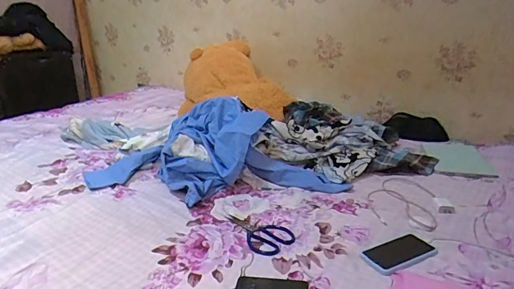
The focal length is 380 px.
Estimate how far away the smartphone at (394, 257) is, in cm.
84.7
